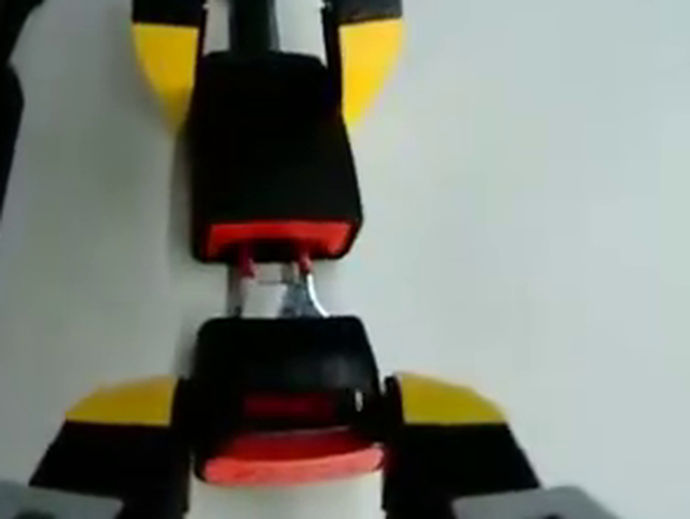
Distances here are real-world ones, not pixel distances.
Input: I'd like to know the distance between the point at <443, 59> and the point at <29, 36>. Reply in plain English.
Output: That's roughly 7.6 inches.
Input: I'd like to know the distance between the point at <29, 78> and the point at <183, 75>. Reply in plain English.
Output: That's roughly 3.1 inches.
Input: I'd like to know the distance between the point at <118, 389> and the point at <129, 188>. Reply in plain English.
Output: That's roughly 3.4 inches.
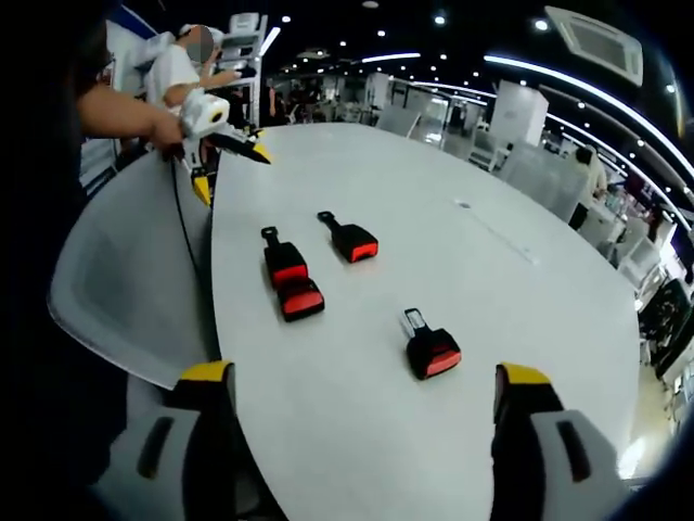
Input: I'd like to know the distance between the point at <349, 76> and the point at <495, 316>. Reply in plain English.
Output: That's roughly 239.9 inches.
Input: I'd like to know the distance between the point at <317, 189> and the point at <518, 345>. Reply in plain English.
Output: That's roughly 20.7 inches.
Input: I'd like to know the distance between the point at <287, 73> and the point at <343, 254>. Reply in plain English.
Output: That's roughly 226.2 inches.
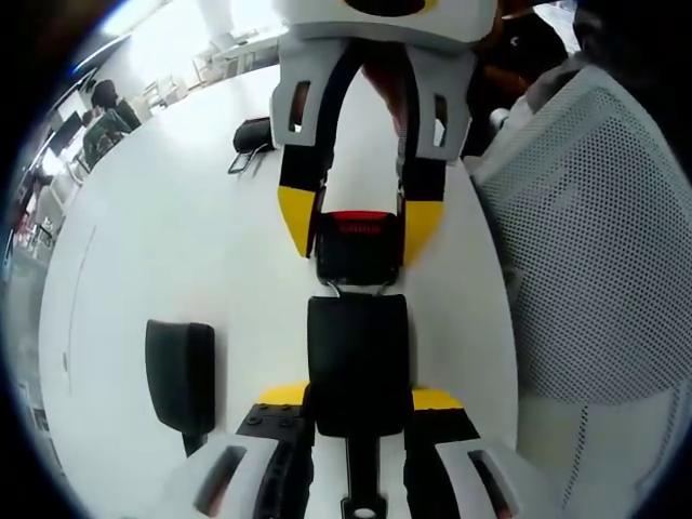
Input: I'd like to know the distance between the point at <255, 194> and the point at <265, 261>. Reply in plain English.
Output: That's roughly 2.6 inches.
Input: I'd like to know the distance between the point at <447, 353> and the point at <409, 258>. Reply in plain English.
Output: That's roughly 2.5 inches.
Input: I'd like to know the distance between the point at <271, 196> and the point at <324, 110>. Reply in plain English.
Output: That's roughly 3.8 inches.
